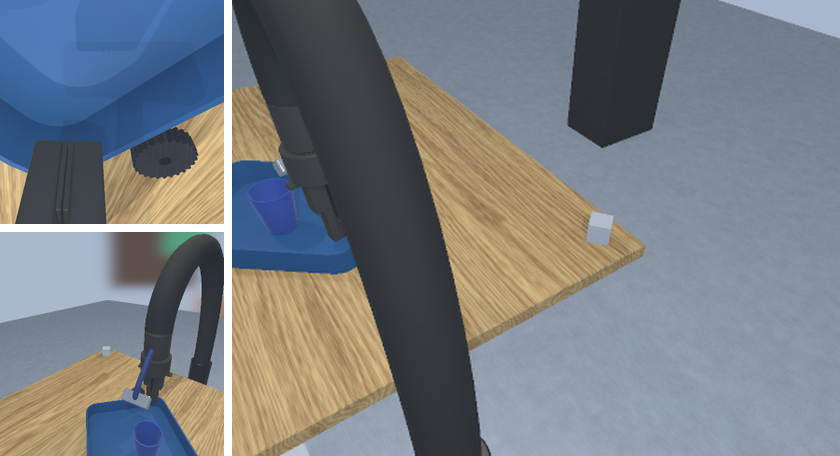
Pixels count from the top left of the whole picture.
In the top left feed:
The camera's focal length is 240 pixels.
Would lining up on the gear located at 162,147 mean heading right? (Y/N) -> Y
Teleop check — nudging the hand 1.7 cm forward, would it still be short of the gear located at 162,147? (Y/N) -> Y
